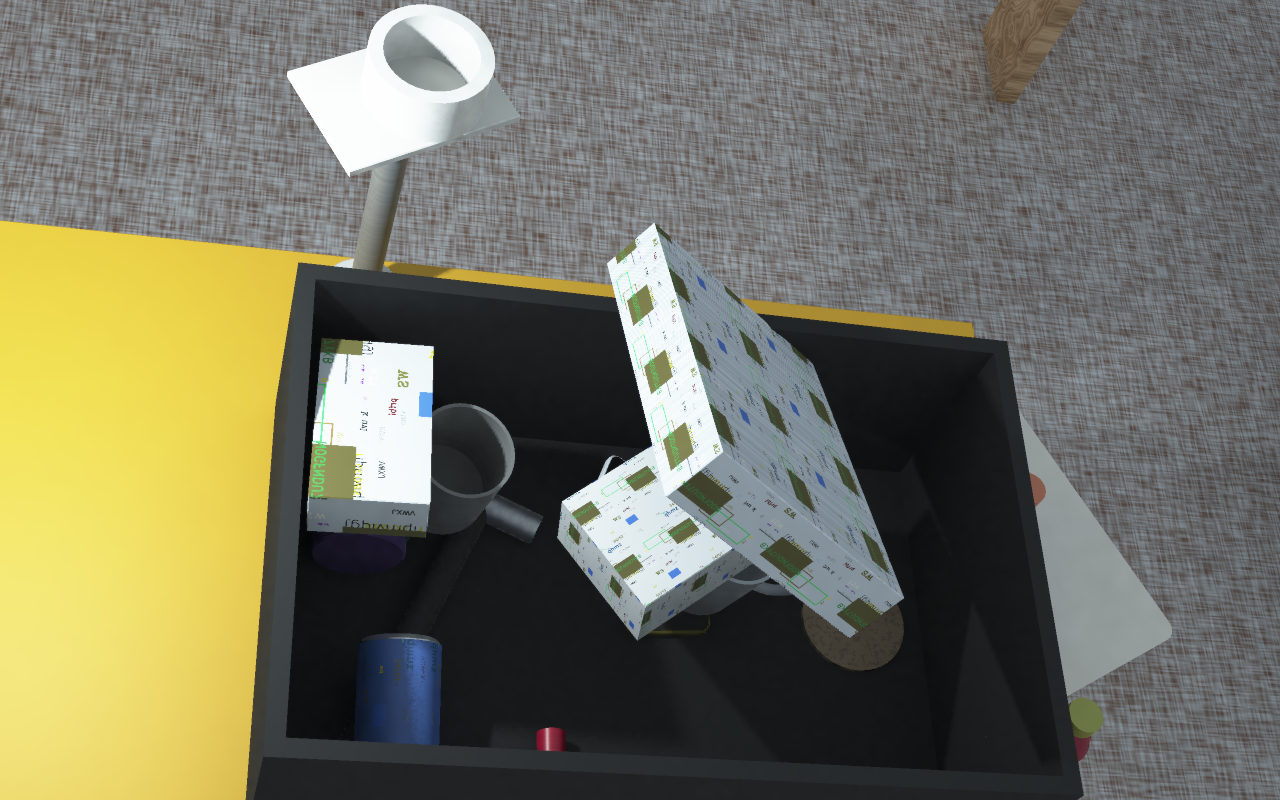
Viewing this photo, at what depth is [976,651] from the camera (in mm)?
1501

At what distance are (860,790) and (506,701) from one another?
13.00 inches

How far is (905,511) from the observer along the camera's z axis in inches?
66.13

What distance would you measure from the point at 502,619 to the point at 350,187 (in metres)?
1.27

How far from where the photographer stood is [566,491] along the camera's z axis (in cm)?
160.0

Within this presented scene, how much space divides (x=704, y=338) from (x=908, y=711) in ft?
1.50

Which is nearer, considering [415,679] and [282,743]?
[282,743]

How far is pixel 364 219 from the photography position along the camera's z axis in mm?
1546

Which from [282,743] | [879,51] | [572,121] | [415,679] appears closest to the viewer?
[282,743]

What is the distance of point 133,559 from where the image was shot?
1.47 metres

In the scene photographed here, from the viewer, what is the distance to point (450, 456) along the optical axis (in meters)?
1.50

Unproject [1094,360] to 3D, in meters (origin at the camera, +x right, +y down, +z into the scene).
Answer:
(0.723, -0.063, 2.846)

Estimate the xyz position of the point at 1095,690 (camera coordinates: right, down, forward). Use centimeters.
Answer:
(64.6, 41.2, 253.7)

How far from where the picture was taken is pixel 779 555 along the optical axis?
1234 mm

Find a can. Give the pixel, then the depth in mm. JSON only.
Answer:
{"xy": [398, 689], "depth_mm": 1380}

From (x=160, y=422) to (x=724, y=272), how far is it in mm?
1343

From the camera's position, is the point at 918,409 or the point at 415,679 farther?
the point at 918,409

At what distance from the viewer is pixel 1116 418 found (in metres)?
2.80
